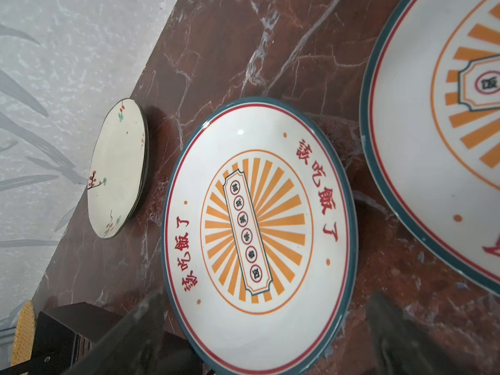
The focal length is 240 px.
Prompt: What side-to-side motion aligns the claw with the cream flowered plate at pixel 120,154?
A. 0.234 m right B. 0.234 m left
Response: B. 0.234 m left

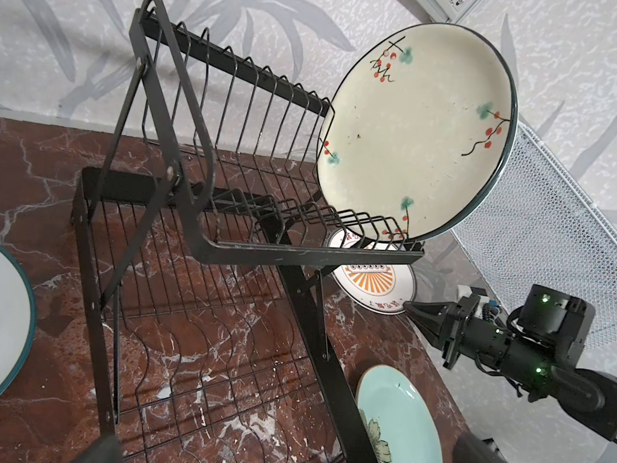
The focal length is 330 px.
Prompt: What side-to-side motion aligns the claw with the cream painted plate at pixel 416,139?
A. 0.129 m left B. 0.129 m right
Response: B. 0.129 m right

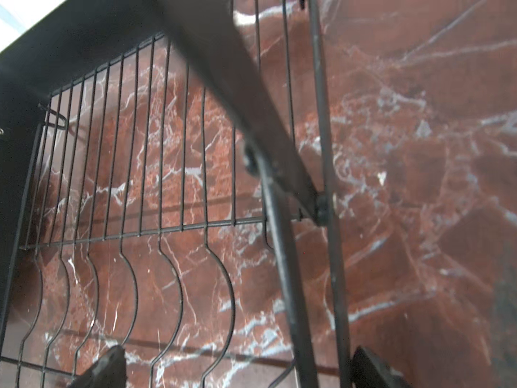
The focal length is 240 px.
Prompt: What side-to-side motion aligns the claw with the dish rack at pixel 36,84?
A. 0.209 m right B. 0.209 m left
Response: B. 0.209 m left

